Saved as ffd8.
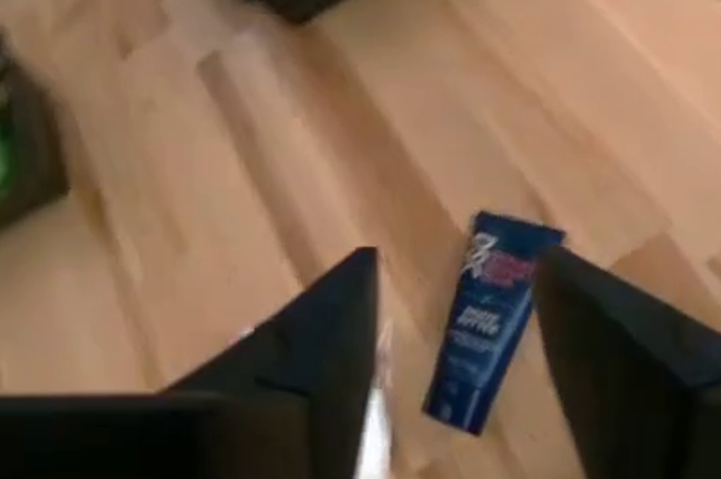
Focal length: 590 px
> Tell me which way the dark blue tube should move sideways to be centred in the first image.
left
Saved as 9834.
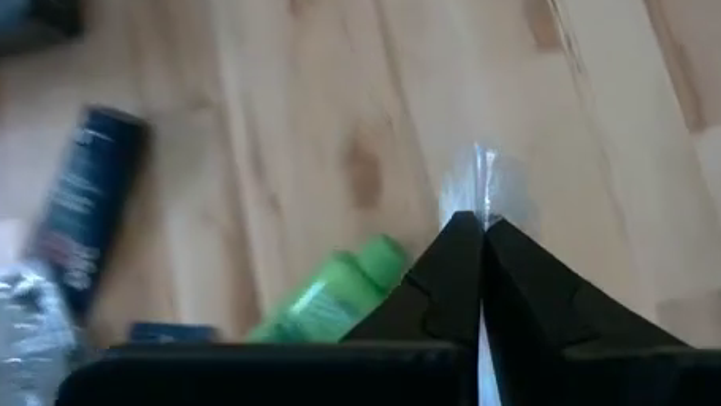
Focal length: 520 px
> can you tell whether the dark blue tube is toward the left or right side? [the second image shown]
left
